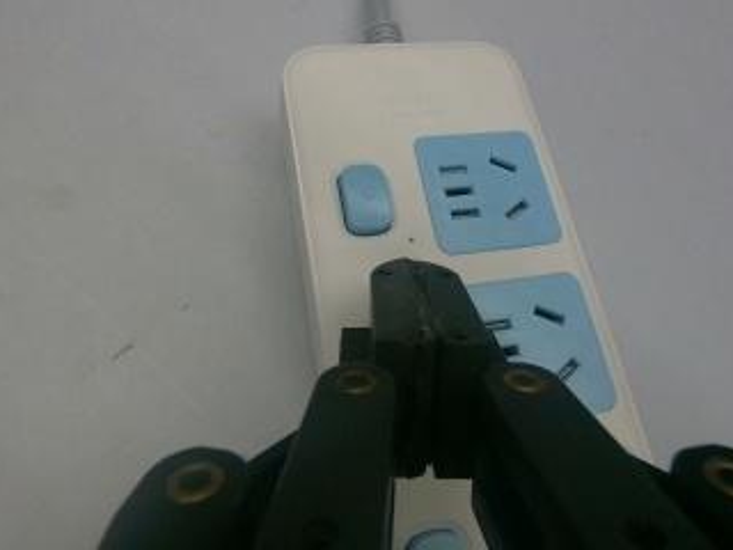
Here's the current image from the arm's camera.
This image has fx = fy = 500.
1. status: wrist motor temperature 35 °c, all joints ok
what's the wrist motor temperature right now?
35 °c
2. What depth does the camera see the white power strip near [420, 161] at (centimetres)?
The range from the camera to the white power strip near [420, 161] is 13.0 centimeters.
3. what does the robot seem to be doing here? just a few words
pressing a switch on a power strip
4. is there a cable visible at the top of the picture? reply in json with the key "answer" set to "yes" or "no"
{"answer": "yes"}
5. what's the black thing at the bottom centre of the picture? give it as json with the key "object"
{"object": "gripper"}
